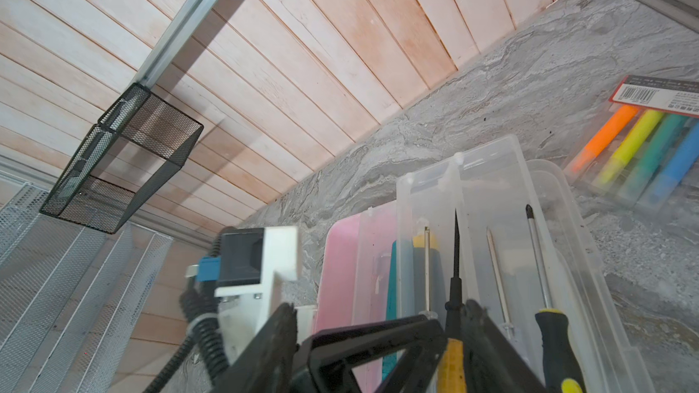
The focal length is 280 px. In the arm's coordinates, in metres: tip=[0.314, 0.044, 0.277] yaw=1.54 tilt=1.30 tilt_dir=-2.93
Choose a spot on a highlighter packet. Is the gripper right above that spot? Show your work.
Highlighter packet: at (657, 134)
Going straight down, the gripper lands at: (563, 386)
Offset right in the picture ≈ 0.166 m
Offset up in the picture ≈ 0.175 m
Picture right, in the arm's axes = (cos(yaw), sin(yaw)) = (cos(1.54), sin(1.54)) = (0.031, 1.000)
Picture up, in the arm's axes = (-sin(yaw), cos(yaw)) = (-1.000, 0.031)
Move = offset right × picture right + offset up × picture up = 0.166 × (0.031, 1.000) + 0.175 × (-1.000, 0.031) = (-0.170, 0.171) m
Goal = tip + move = (0.314, 0.044) + (-0.170, 0.171) = (0.144, 0.215) m
Length of the move = √((-0.170)² + 0.171²) = 0.241 m
Lined up (within 0.02 m)? 0.241 ≥ 0.02, so no
